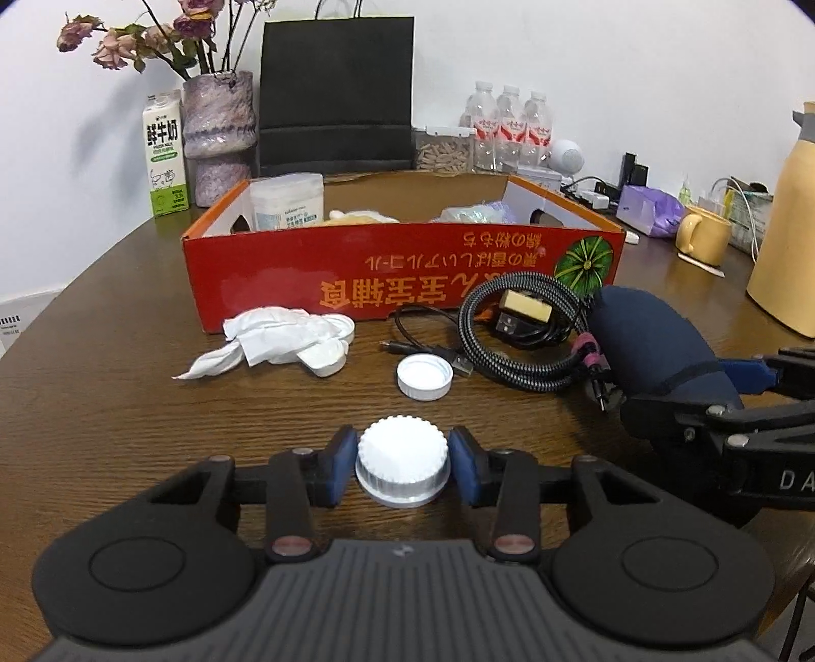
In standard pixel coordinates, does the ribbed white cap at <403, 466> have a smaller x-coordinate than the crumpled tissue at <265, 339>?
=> no
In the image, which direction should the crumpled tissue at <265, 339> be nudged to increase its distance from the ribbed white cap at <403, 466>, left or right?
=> left
